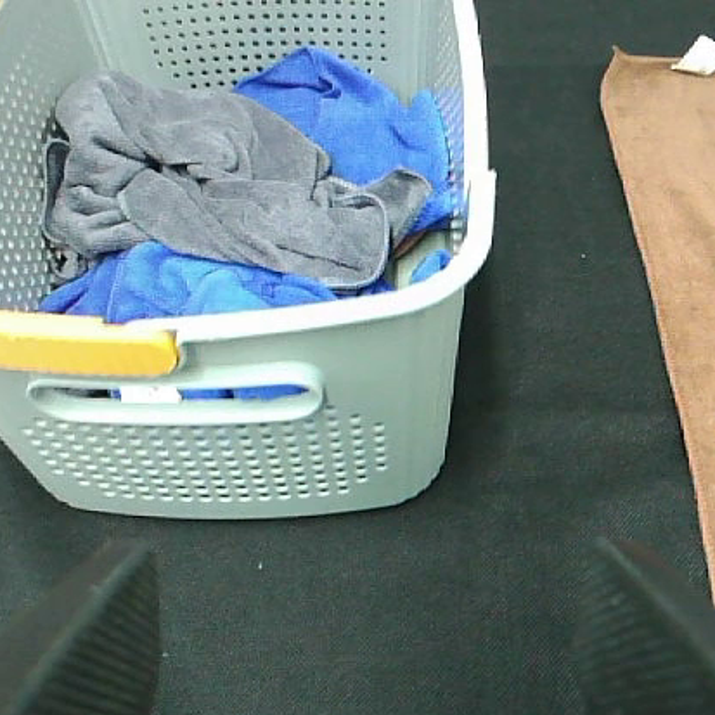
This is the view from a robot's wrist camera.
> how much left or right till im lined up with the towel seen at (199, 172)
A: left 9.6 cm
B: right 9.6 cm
A
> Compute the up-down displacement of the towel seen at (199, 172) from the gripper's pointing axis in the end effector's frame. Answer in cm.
up 0.4 cm
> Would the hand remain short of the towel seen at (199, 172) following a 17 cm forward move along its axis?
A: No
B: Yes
B
